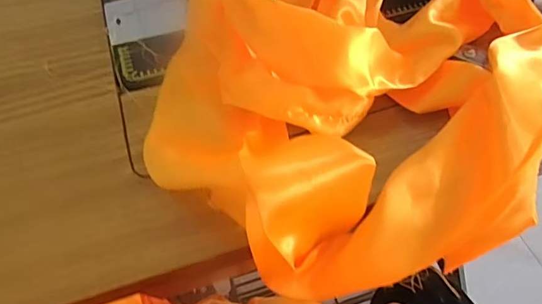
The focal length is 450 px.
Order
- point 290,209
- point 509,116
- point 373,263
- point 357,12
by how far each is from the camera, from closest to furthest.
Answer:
point 290,209 < point 509,116 < point 373,263 < point 357,12

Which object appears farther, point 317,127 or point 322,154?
point 317,127

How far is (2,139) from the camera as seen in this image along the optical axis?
36.8cm

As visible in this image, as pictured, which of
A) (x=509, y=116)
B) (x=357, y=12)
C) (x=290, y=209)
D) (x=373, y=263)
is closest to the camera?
(x=290, y=209)

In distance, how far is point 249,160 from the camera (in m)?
0.26

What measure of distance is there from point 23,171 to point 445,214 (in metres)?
0.30

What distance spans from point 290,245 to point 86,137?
190 millimetres

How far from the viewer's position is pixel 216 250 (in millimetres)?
301

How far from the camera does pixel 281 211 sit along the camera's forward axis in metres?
0.26

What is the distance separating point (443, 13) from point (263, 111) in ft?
0.60

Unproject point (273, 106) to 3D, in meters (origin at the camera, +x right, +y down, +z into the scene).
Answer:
(0.003, -0.032, 0.332)

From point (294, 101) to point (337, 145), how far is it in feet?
0.25

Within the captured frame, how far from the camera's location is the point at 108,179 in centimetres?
34.0

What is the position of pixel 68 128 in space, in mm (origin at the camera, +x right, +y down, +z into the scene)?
(-154, -17, 373)

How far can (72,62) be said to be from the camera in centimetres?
42.1

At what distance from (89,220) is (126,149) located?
0.203 feet

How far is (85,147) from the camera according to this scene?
0.36 m

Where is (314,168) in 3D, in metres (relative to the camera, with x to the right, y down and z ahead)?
(0.026, 0.010, 0.259)

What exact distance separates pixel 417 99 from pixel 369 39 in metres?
0.06

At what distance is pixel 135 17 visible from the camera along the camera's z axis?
0.45m

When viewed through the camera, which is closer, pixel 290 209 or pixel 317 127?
pixel 290 209

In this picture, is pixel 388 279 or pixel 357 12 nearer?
pixel 388 279

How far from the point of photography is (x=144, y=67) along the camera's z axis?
40.6 cm
